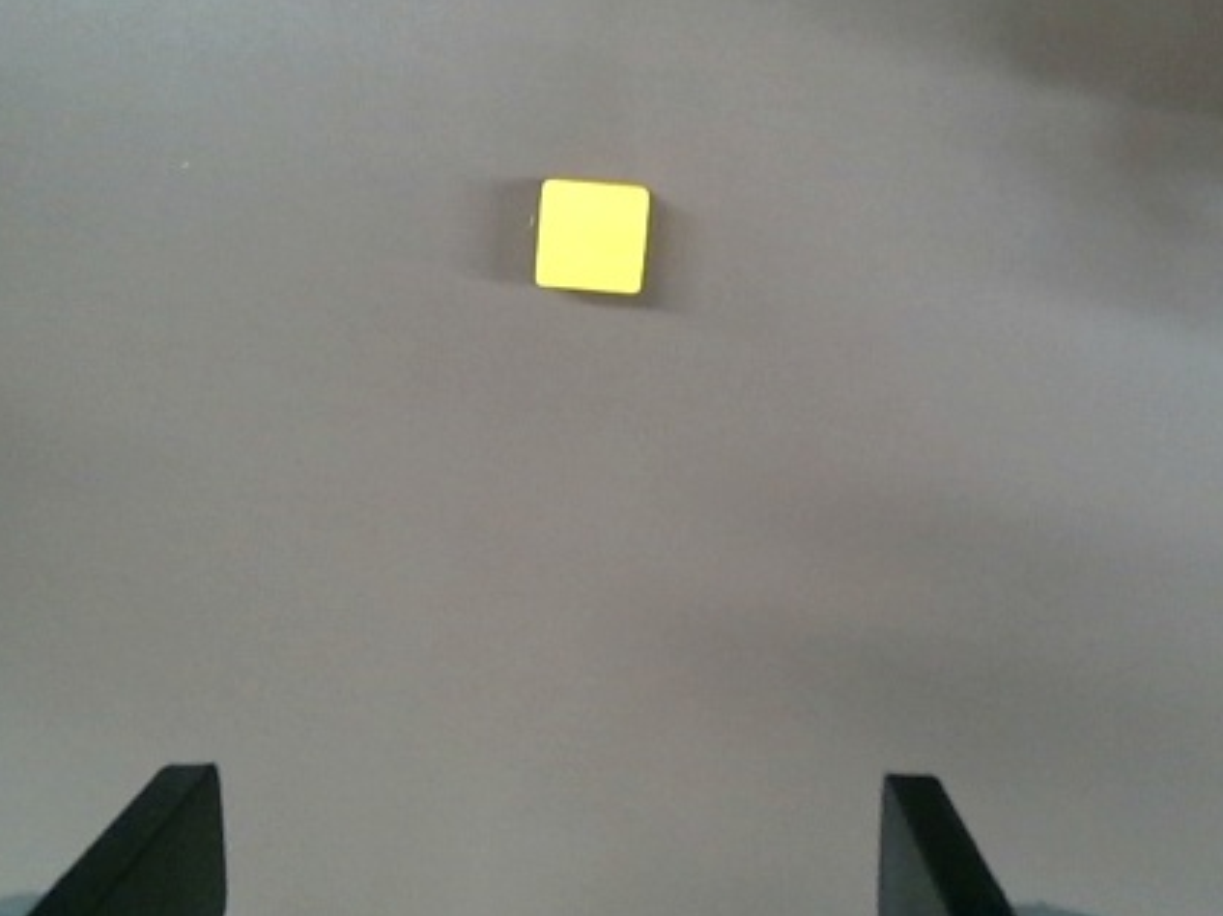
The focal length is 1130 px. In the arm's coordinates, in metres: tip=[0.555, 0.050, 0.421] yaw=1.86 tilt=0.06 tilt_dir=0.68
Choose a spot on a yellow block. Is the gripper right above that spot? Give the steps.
Yellow block: pixel (595, 239)
Spot straight below the gripper: (588, 368)
Gap right in the picture ≈ 0.004 m
Gap up in the picture ≈ 0.068 m
Picture right, in the arm's axes = (cos(yaw), sin(yaw)) = (cos(1.86), sin(1.86)) = (-0.285, 0.958)
Picture up, in the arm's axes = (-sin(yaw), cos(yaw)) = (-0.958, -0.285)
Move = gap right · picture right + gap up · picture up = 0.004 · (-0.285, 0.958) + 0.068 · (-0.958, -0.285) = (-0.066, -0.016) m
Goal = tip + move = (0.555, 0.050) + (-0.066, -0.016) = (0.489, 0.034) m
Length of the move = √((-0.066)² + (-0.016)²) = 0.068 m
Lined up (within 0.02 m)? 0.068 ≥ 0.02, so no
